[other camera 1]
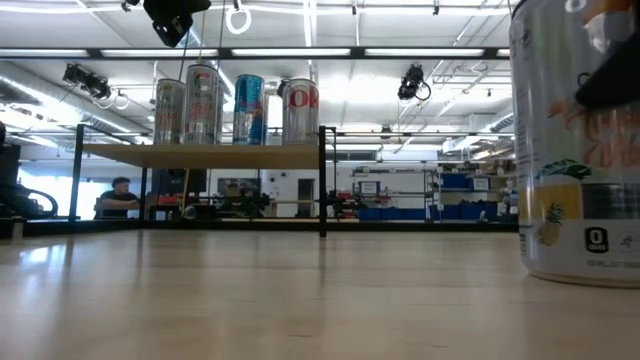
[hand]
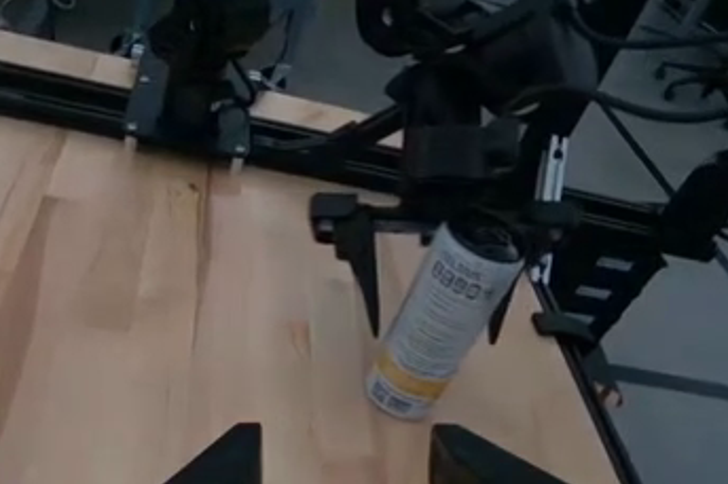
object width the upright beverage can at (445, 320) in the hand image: 6 cm
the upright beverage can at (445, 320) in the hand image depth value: 46 cm
